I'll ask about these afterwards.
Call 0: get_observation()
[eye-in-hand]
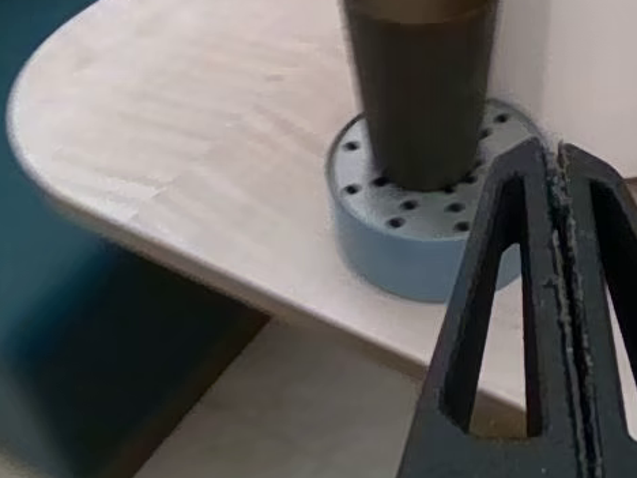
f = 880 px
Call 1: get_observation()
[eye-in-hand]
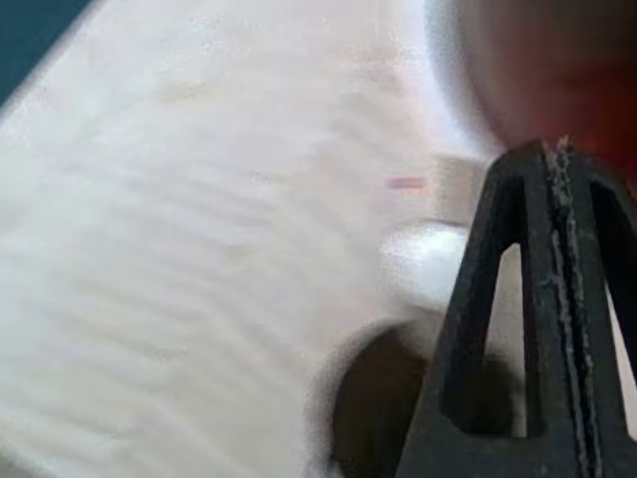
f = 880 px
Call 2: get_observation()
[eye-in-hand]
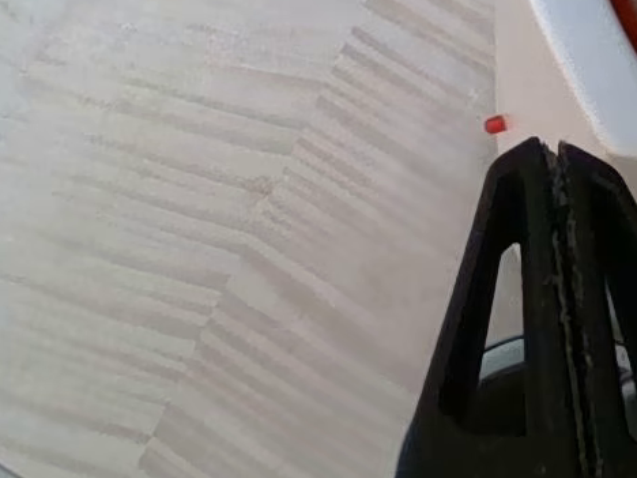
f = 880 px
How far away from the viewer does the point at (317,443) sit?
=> roughly 14.5 inches
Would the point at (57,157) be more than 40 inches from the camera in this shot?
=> no
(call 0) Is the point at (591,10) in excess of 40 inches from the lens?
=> no
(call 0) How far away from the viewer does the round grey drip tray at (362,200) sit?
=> roughly 18.1 inches
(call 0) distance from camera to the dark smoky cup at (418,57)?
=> roughly 15.3 inches
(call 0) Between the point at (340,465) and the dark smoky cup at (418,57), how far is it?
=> roughly 35.4 inches
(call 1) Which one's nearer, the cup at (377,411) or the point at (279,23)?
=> the cup at (377,411)
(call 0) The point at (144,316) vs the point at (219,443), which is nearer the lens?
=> the point at (144,316)
